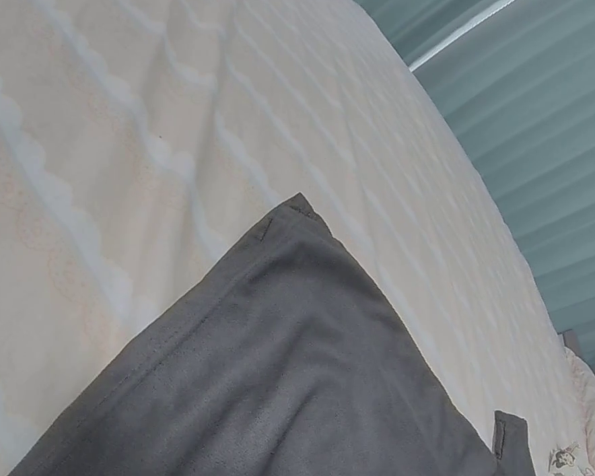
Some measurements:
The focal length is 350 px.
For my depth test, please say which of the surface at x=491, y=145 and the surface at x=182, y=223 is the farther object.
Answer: The surface at x=491, y=145
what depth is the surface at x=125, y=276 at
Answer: 6.2 inches
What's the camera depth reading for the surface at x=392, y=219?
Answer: 15.9 inches
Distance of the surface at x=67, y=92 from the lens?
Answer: 7.3 inches
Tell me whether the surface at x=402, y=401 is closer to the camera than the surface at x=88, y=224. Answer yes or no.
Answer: No
